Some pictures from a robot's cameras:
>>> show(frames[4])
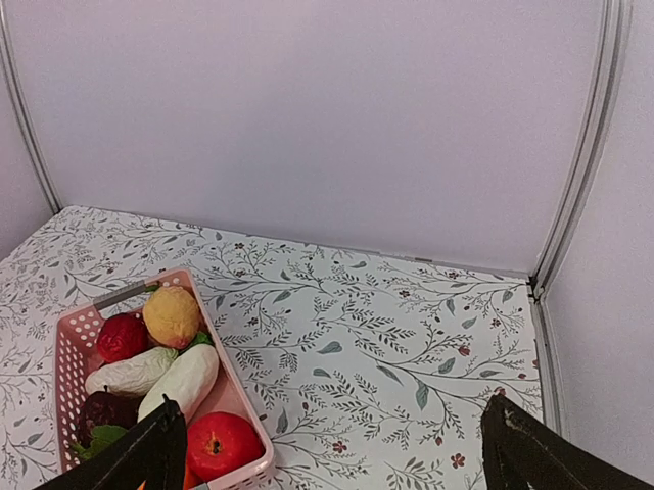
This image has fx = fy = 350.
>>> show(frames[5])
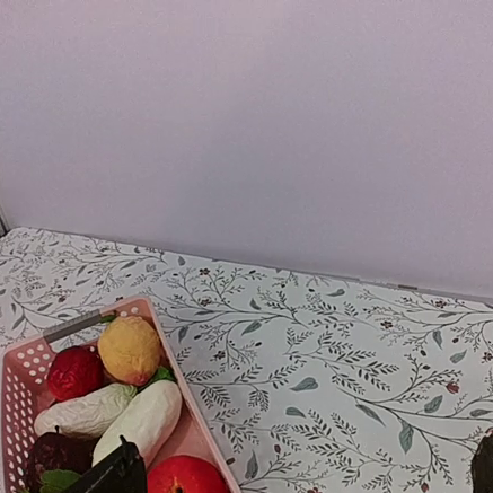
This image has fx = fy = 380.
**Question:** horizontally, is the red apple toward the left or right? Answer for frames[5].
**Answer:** left

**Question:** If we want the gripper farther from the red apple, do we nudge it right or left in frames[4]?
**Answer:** right

